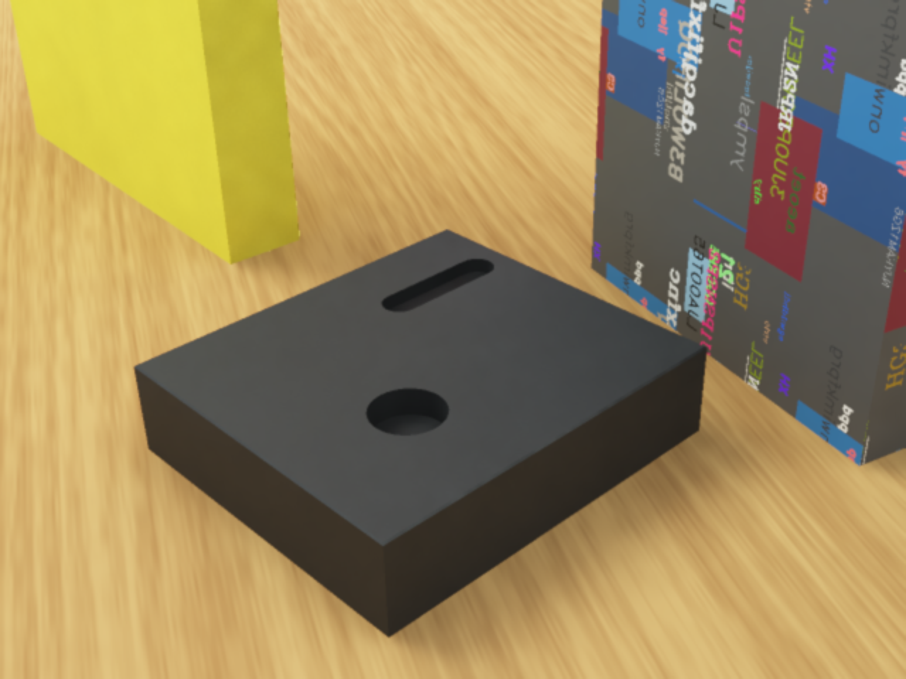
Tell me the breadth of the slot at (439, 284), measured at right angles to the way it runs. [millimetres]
10

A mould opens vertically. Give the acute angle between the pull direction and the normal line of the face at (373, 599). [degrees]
90

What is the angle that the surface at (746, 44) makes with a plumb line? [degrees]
0

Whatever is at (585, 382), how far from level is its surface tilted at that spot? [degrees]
0

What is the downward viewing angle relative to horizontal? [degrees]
31

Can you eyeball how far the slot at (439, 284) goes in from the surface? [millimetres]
4

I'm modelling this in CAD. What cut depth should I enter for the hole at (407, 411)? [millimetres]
8

